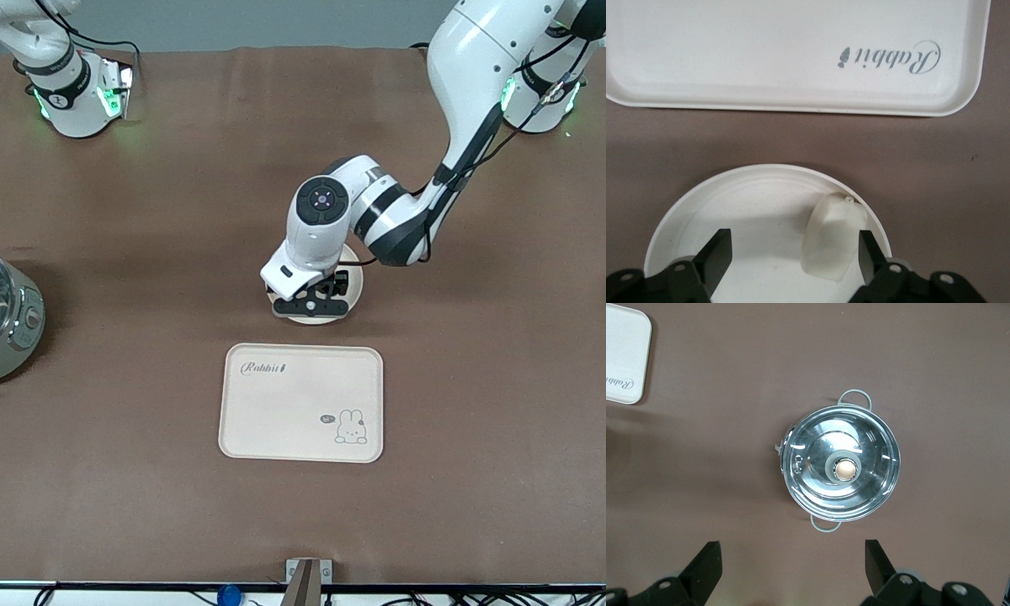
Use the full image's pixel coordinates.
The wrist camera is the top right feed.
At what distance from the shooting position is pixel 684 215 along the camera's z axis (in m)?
0.192

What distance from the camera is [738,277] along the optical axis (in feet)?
0.696

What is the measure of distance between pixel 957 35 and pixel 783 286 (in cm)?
26.2

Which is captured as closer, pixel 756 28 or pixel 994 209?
pixel 756 28

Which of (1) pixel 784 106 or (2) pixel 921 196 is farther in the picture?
(2) pixel 921 196

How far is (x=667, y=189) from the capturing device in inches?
7.91

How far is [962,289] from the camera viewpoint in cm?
9.3

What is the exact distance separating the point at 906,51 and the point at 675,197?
22.7cm

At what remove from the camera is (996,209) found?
0.228 meters

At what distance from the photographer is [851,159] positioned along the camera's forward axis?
0.210 metres

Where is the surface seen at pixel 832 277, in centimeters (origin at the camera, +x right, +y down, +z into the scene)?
(1.6, 9.1, 17.8)

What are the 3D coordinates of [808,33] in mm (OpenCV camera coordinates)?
(-1, -95, 191)

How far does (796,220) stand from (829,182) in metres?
0.047

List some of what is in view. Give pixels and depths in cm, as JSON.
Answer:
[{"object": "bun", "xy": [831, 237], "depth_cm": 17.0}, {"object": "plate", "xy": [758, 209], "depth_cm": 20.5}]

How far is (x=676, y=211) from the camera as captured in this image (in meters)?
0.183

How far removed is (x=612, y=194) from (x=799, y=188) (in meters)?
0.152

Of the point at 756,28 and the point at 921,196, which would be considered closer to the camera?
the point at 756,28

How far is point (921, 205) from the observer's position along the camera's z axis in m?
0.221
